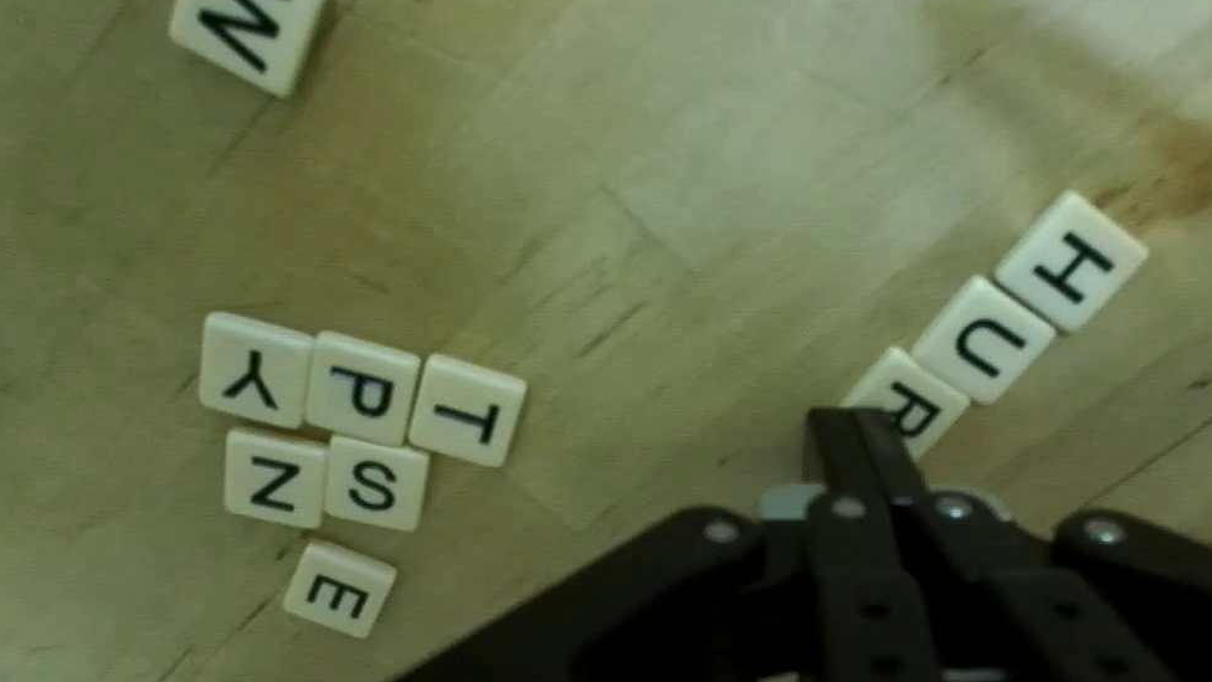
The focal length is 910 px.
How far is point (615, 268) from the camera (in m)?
0.160
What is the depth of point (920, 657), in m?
0.089
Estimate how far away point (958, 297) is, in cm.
16.2
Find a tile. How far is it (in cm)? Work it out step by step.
Position in the image: (984, 341)
Opposite edges: (950, 383), (1015, 302)
Size in the image = √((1015 - 950)² + (383 - 302)²) = 104 px
True size ≈ 1.8 cm
Distance from the camera = focal length · true size / size in the image = 910 · 1.8 / 104 = 15.8 cm
